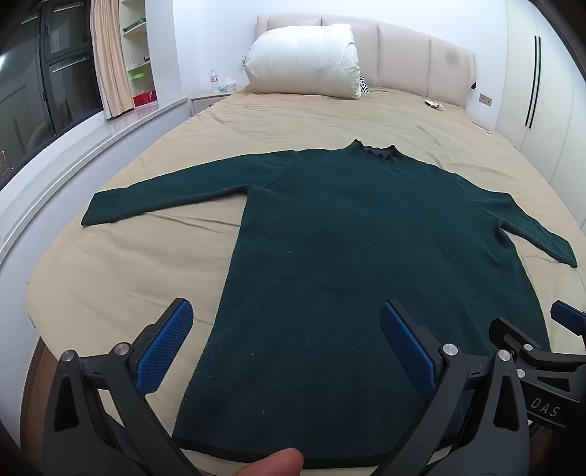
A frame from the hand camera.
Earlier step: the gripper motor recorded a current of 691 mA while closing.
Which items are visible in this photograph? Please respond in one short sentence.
The photograph shows a garment, a bed, a white pillow, a padded headboard, a window with a curtain, shelves, a white cabinet and parts of black grippers.
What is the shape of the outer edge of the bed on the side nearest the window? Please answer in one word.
Curved
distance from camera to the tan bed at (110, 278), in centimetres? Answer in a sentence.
The estimated depth of the tan bed at (110, 278) from the camera is 29.4 centimetres.
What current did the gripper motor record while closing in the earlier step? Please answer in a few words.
It recorded 691 mA.
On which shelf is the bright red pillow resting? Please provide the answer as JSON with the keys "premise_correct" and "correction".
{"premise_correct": false, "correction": "The large pillow is white, and it rests on the bed against the headboard."}
